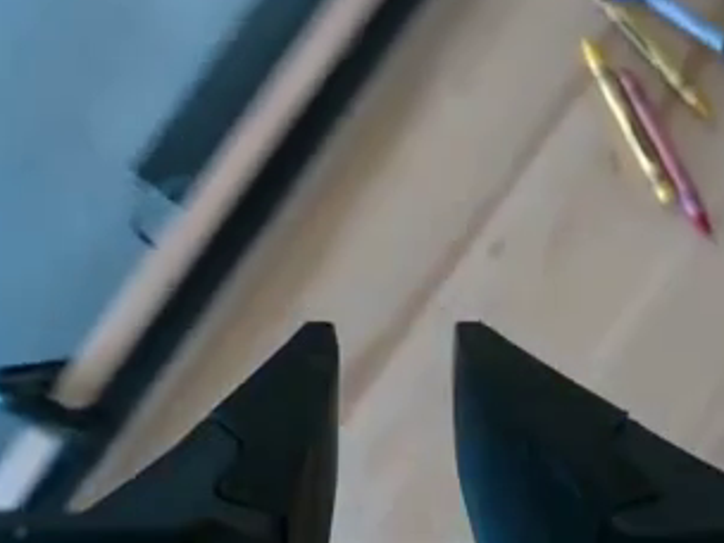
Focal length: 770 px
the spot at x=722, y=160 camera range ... 39.0 centimeters
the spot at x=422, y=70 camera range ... 41.4 centimeters
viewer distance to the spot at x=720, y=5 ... 39.4 centimeters
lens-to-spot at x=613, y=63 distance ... 40.0 centimeters
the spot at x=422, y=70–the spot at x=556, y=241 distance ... 11.6 centimeters
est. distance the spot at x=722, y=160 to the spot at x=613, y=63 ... 7.4 centimeters
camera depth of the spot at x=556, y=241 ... 39.9 centimeters
